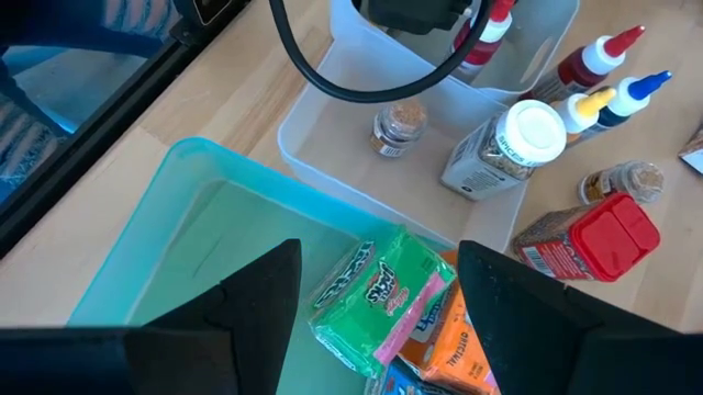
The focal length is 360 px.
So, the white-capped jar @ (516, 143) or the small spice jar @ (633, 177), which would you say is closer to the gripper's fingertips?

white-capped jar

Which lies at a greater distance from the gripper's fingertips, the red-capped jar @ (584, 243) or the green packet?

red-capped jar

